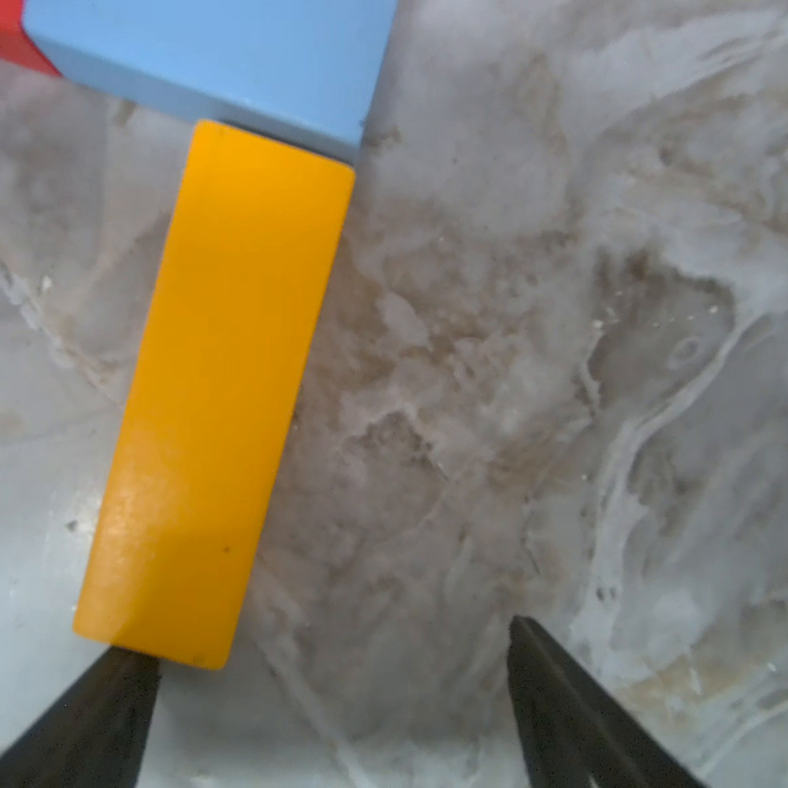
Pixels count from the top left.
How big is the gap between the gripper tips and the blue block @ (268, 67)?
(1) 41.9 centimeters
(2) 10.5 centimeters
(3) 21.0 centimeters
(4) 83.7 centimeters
2
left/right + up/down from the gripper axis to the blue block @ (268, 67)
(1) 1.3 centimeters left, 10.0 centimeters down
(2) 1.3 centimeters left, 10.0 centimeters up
2
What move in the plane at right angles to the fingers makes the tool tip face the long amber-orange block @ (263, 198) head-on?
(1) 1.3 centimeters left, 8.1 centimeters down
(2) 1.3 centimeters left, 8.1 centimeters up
2
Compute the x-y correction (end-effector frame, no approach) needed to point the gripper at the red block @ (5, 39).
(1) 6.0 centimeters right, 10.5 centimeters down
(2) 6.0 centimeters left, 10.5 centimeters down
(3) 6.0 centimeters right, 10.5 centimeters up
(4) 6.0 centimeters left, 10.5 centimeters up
4
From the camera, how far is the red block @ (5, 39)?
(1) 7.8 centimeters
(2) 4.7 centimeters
1
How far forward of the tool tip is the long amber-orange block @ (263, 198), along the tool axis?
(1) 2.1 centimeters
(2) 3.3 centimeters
1
